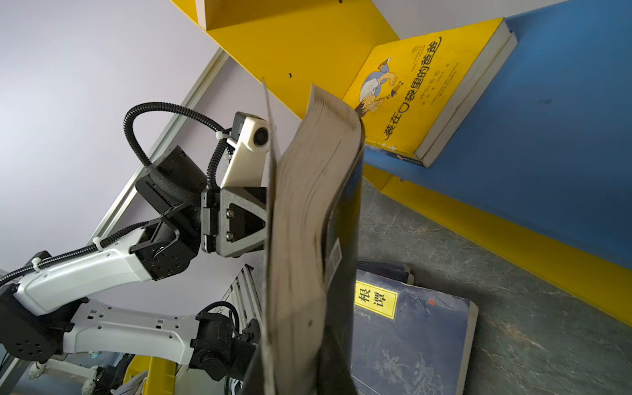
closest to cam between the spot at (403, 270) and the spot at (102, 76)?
spot at (403, 270)

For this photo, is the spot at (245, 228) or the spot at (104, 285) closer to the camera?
spot at (245, 228)

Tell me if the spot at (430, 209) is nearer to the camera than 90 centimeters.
yep

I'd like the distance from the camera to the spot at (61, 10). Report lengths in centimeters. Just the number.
52.1

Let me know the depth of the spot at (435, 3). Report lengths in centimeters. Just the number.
57.6

